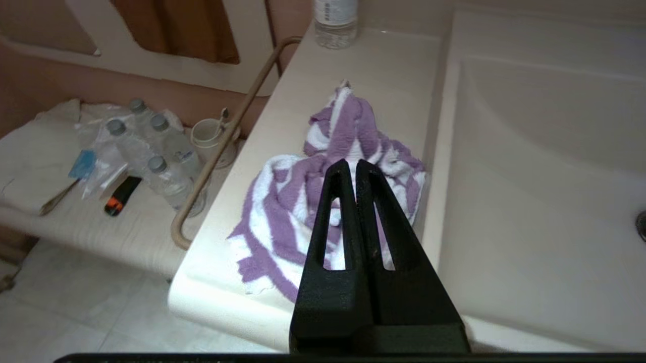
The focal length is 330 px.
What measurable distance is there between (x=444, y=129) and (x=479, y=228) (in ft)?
0.401

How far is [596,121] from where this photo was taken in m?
0.397

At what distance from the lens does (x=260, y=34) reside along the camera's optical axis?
599 millimetres

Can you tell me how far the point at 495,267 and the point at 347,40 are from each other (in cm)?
37.6

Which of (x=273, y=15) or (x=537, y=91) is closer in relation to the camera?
(x=537, y=91)

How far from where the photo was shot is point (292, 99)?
438 millimetres

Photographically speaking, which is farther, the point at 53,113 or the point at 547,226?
the point at 53,113

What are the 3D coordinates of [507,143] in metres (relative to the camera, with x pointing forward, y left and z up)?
(0.433, -0.245, 0.055)

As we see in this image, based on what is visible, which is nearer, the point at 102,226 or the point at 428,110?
the point at 428,110

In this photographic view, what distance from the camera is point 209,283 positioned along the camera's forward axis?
1.020 ft

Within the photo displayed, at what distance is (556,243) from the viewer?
14.40 inches

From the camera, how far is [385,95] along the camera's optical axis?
0.447 m

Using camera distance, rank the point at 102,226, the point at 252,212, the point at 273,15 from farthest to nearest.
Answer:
1. the point at 102,226
2. the point at 273,15
3. the point at 252,212

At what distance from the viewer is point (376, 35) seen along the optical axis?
0.524 metres

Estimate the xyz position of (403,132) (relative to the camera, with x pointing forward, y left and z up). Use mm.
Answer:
(408, -99, 66)

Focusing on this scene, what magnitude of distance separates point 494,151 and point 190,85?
70.7 centimetres

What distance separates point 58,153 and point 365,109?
3.701ft

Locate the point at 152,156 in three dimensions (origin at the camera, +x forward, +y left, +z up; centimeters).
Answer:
(73.1, 38.6, 6.6)

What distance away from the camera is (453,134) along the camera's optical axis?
33.9cm

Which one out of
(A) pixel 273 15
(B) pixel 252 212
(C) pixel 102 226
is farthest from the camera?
(C) pixel 102 226

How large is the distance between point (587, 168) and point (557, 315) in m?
0.207

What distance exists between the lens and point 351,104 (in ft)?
1.087

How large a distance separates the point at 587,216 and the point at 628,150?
4.00 inches
